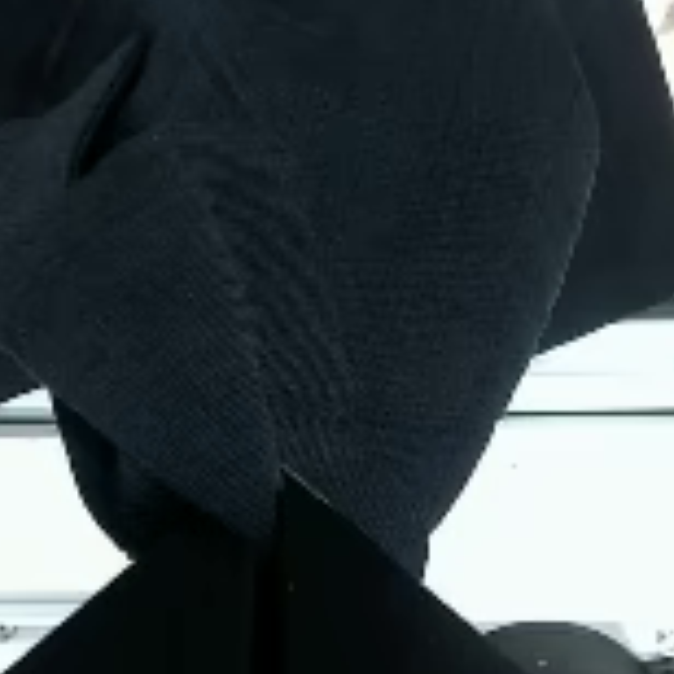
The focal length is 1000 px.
What depth would a depth sensor at the camera report for the spot at <654, 321>? Report lengths in meters.
Maybe 0.419 metres.
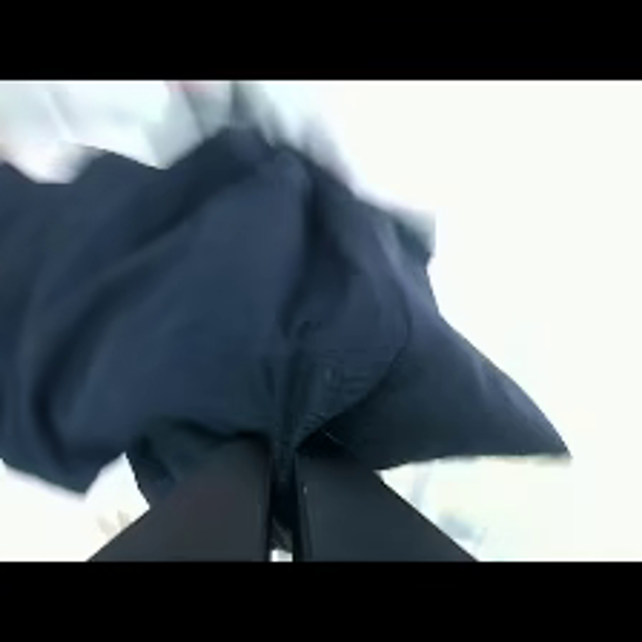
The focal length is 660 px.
What depth would a depth sensor at the camera report for the spot at <586, 471>? Report lengths in meters.
Maybe 0.357 metres.
